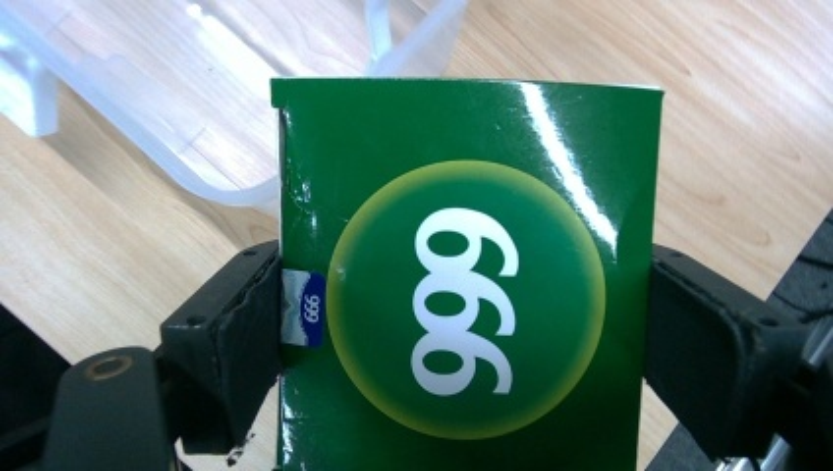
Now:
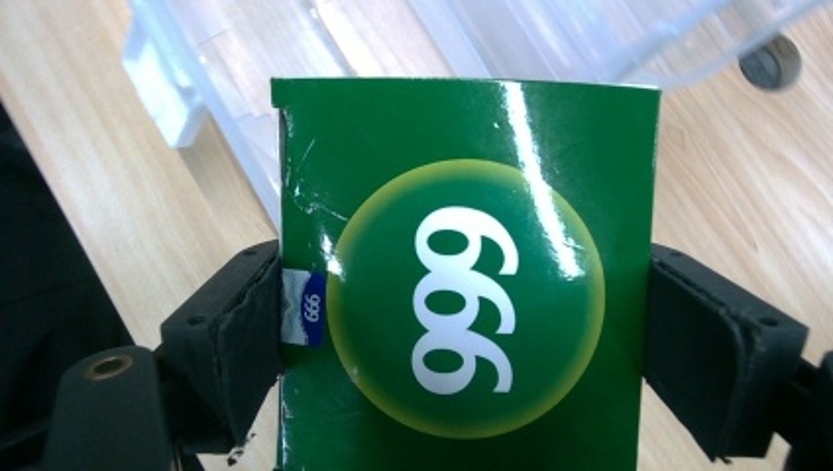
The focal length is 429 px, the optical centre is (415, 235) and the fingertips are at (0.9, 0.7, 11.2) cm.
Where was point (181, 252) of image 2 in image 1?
[100, 260]
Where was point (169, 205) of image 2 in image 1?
[70, 215]
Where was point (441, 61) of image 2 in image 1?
out of view
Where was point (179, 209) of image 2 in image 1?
[83, 215]
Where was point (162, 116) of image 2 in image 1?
[10, 107]
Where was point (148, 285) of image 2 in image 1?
[76, 307]
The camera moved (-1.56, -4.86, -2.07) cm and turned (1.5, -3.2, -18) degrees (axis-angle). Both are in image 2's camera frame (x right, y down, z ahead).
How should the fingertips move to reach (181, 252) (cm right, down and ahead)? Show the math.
In image 1: (100, 260)
Lens distortion: small
Without the rotation = (100, 260) rotated by (-1.5, 3.2, 18) degrees = (141, 179)
Shift in y = 179 - 252 = -73 px
Pixels from centre = 179 - 235 = -56 px
Depth = (focal length × move down - pixels from centre × move ahead) / shift = (429 × (-4.86) - (-56) × (-2.07)) / (-73) = (-2084.94 - 115.92) / (-73) = -2200.86 / (-73) = 30.1 cm
Right of the camera ≈ -16.6 cm
Down from the camera ≈ 1.2 cm
Offset = (right, down, depth) - fingertips = (-16.6, 1.2, 30.1) - (0.9, 0.7, 11.2) = (-17.5, 0.5, 18.9) cm
Between the fingers? no
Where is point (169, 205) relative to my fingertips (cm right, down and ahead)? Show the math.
In image 1: (70, 215)
Lens distortion: small
Without the rotation = (70, 215) rotated by (-1.5, 3.2, 18) degrees = (129, 129)
Shift in y = 129 - 205 = -76 px
Pixels from centre = 129 - 235 = -106 px
Depth = (focal length × move down - pixels from centre × move ahead) / shift = (429 × (-4.86) - (-106) × (-2.07)) / (-76) = (-2084.94 - 219.42) / (-76) = -2304.36 / (-76) = 30.3 cm
Right of the camera = (x - centre x) × depth / focal length = (169 - 415) × 30.3 / 429 = -17.4 cm
Down from the camera = (y - centre y) × depth / focal length = (205 - 235) × 30.3 / 429 = -2.1 cm
Offset = (right, down, depth) - fingertips = (-17.4, -2.1, 30.3) - (0.9, 0.7, 11.2) = (-18.3, -2.8, 19.1) cm
Between the fingers? no
